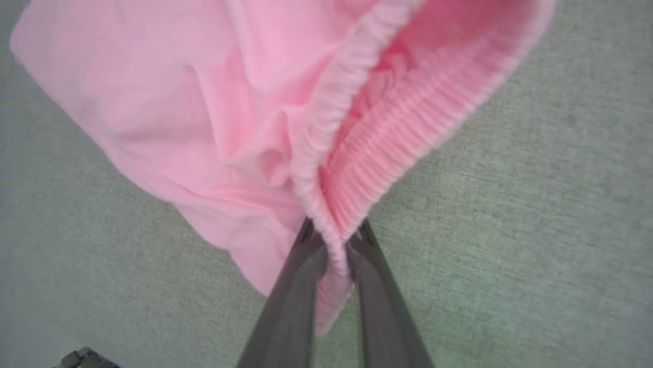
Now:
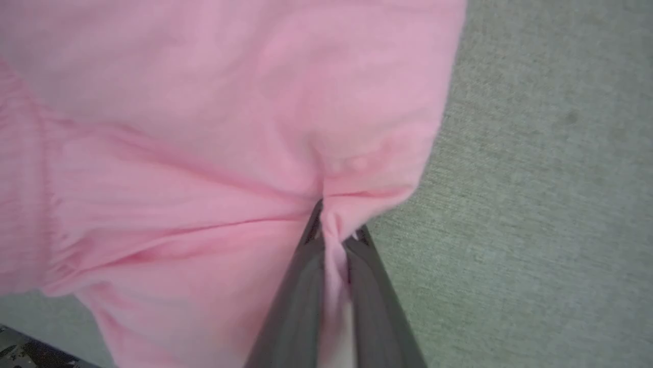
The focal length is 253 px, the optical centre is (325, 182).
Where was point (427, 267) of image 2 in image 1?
[557, 323]
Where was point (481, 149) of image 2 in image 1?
[607, 195]
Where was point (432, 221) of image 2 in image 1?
[560, 272]
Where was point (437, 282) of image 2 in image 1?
[569, 340]
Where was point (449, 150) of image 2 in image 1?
[571, 197]
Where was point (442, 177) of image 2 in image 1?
[567, 225]
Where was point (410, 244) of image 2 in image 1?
[536, 298]
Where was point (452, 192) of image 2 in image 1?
[579, 241]
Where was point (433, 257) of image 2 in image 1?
[564, 312]
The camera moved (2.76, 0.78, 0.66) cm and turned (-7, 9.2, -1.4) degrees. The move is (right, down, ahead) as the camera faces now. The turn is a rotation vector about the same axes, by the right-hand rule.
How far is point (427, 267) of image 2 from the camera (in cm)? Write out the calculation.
Match in image 1: (557, 323)
Lens distortion: too large to triangulate
Depth by eye ~ 9.9 cm
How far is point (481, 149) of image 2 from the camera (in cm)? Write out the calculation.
Match in image 1: (607, 195)
Lens distortion: too large to triangulate
Depth by eye ~ 9.5 cm
